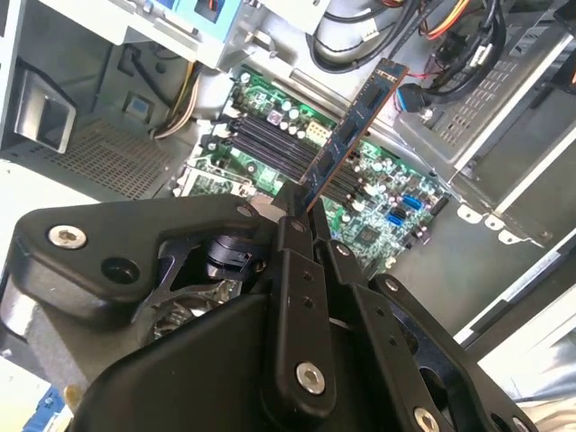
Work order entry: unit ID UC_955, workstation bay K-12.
Operator: Guess how far point (22, 188) is from the lens. Roughly is fine.
Robot: Approximately 8 inches.
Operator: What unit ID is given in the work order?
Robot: UC_955
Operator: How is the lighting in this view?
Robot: Bright, with some overexposed areas.
Operator: depth of point (390, 323)
Roughly is fine.
Robot: Approximately 3 inches.
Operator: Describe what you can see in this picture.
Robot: A black gripper holds a memory module above the green motherboard of an open metal computer case, with bundles of cables around it.
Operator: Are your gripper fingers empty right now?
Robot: No, they are holding a long, thin circuit board with dark chips.
